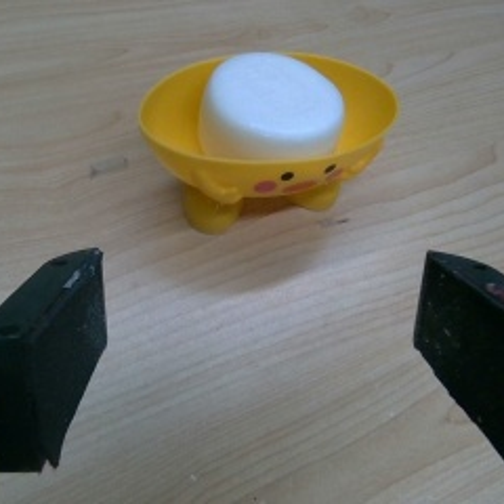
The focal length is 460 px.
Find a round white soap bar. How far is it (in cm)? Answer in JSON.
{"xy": [274, 103], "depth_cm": 19.7}
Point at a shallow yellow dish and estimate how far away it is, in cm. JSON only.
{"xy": [223, 181], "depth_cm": 19.3}
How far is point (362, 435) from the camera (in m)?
0.186
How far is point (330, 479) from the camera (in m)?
0.175
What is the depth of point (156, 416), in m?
0.180
